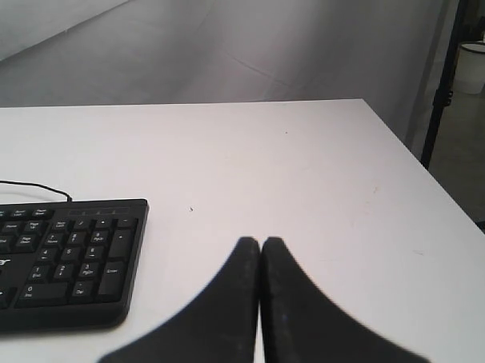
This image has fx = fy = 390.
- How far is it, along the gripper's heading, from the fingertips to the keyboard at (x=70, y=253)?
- Close to 0.194m.
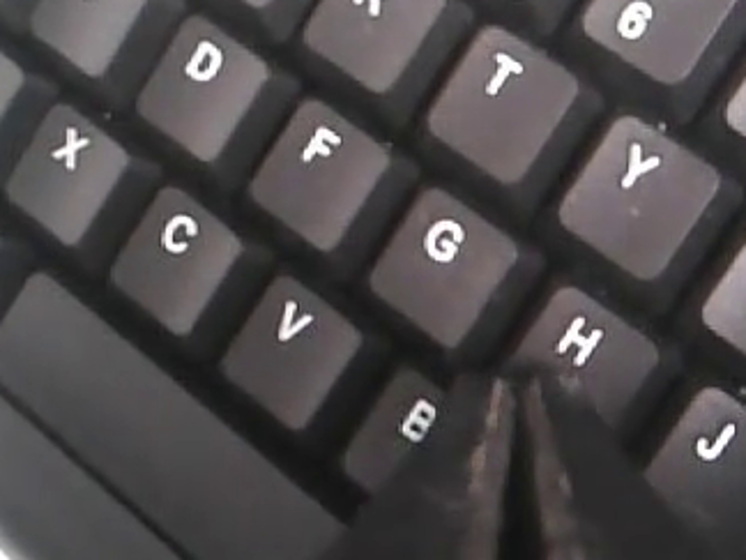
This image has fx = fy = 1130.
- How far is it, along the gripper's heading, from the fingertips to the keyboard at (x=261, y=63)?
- Close to 0.035m.
